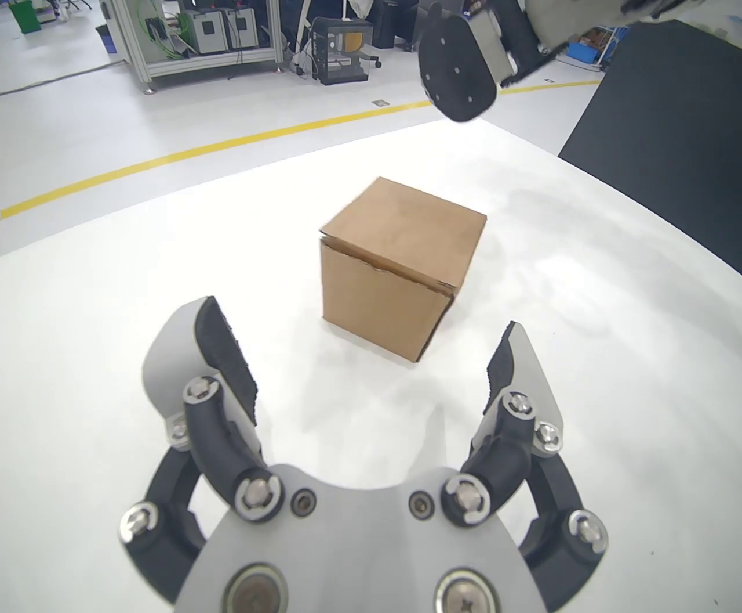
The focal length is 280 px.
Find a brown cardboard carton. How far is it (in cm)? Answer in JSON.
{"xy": [397, 252], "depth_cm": 15.0}
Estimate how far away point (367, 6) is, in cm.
223.7
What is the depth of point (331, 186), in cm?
33.2
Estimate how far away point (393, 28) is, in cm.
319.0
